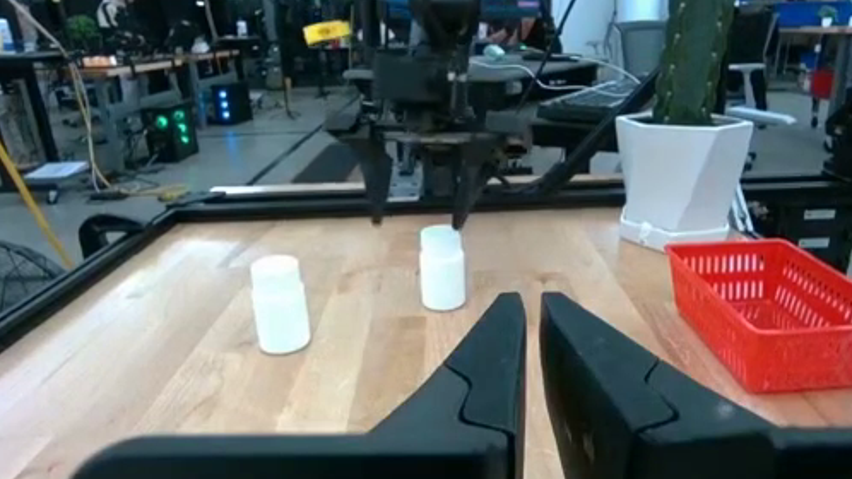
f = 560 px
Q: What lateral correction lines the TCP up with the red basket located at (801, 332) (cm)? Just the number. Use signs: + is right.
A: 20.2
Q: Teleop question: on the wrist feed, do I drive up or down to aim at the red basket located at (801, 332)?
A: down
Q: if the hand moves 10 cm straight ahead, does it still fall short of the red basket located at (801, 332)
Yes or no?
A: Yes
